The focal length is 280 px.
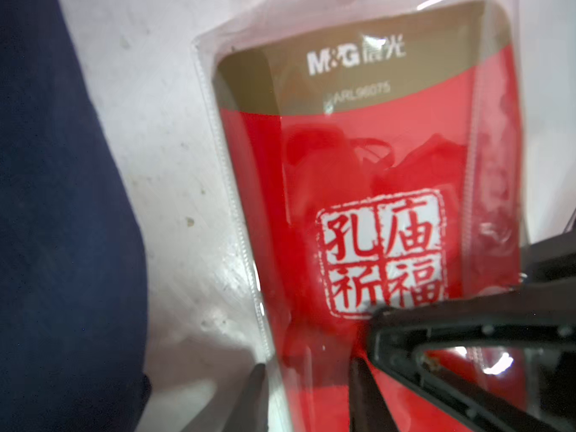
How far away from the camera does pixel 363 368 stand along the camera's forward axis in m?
0.085

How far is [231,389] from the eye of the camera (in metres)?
0.089

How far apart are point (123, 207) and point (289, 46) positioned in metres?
0.058

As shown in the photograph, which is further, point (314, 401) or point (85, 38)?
point (314, 401)

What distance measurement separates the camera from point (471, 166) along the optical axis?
8.2 centimetres

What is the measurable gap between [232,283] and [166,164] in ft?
0.120

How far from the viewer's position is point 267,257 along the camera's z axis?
92mm

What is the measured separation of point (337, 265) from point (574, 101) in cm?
27.5

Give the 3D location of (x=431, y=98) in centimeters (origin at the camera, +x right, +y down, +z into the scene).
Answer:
(4.0, -3.1, 7.9)

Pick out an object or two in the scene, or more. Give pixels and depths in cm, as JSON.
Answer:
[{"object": "red packet", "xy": [364, 169], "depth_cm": 8.3}]

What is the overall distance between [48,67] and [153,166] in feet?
0.085

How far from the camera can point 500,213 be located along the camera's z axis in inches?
3.19

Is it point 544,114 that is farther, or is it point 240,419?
point 544,114

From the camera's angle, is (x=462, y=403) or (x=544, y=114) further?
(x=544, y=114)

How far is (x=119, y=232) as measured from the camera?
7.1 centimetres

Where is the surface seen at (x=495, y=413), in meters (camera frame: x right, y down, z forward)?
(0.058, 0.051, 0.076)

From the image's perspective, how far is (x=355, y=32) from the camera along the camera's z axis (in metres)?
0.076

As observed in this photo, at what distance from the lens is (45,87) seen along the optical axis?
0.060 metres
